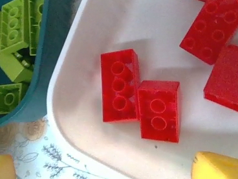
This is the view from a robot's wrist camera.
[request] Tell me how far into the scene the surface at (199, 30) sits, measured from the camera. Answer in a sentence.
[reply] The surface at (199, 30) appears at a camera distance of 20.9 cm.
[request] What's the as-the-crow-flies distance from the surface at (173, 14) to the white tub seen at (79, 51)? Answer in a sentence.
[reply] The 3D distance between the surface at (173, 14) and the white tub seen at (79, 51) comes to 10.2 cm.
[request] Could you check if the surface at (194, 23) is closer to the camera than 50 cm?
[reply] yes
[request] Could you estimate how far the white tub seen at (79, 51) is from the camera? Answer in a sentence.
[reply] In camera coordinates, the white tub seen at (79, 51) has a depth of 21.6 cm.
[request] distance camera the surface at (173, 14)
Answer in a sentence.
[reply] The z-distance from the camera to the surface at (173, 14) is 24.7 cm.
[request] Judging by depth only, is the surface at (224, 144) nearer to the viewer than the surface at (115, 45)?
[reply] yes
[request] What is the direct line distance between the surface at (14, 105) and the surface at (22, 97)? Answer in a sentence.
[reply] In the real scene, the surface at (14, 105) and the surface at (22, 97) are separated by 1.3 cm, point to point.
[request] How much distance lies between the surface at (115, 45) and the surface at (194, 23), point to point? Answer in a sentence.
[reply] The distance from the surface at (115, 45) to the surface at (194, 23) is 8.0 cm.
